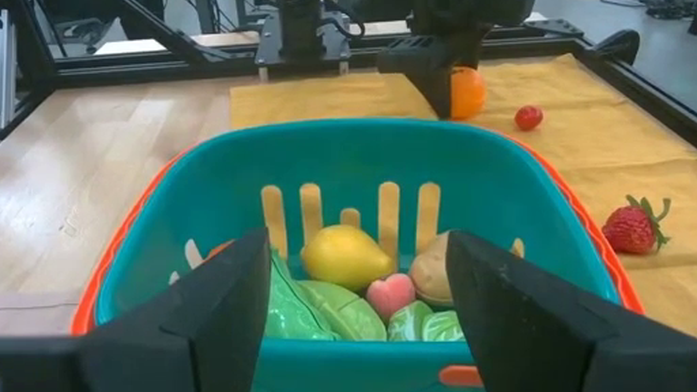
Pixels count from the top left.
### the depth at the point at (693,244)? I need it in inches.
13 inches

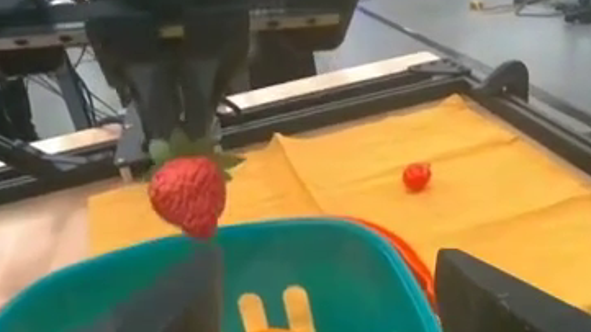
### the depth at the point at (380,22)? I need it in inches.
154 inches

